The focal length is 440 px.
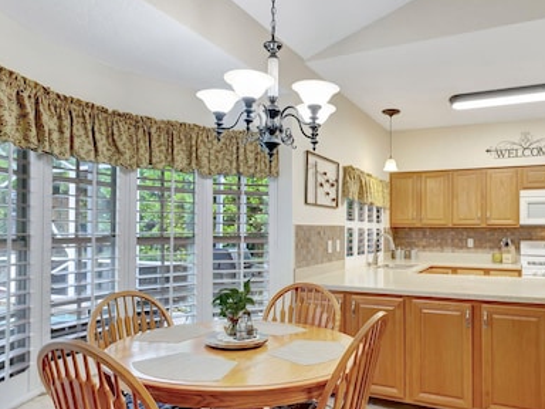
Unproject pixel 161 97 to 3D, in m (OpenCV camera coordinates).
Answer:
(-0.75, -0.73, 3.11)

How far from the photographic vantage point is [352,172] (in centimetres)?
436

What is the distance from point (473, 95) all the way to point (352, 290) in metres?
2.33

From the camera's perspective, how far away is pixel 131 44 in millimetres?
2563

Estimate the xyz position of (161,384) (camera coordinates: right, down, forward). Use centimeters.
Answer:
(-37, 61, 151)

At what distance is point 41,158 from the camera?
97.0 inches

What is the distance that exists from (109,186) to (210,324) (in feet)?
3.65

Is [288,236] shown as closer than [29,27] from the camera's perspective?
No

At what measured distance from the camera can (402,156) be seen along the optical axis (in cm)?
576

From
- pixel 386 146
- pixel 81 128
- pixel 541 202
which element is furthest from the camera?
pixel 386 146

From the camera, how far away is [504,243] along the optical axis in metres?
5.20

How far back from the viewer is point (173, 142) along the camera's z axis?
304 centimetres

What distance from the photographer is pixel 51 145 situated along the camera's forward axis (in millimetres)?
2406

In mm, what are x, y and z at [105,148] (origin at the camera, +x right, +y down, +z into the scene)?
(-976, -327, 2716)

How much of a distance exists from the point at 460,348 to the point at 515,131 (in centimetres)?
350

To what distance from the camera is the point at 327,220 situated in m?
4.00

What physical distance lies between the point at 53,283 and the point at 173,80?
1.51 m

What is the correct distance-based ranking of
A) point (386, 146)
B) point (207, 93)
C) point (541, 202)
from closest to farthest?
point (207, 93), point (541, 202), point (386, 146)

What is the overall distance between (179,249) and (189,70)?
1217mm

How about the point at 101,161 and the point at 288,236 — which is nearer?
the point at 101,161

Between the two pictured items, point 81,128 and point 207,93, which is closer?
point 207,93

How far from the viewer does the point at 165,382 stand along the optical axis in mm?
1512

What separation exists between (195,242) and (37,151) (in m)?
1.20
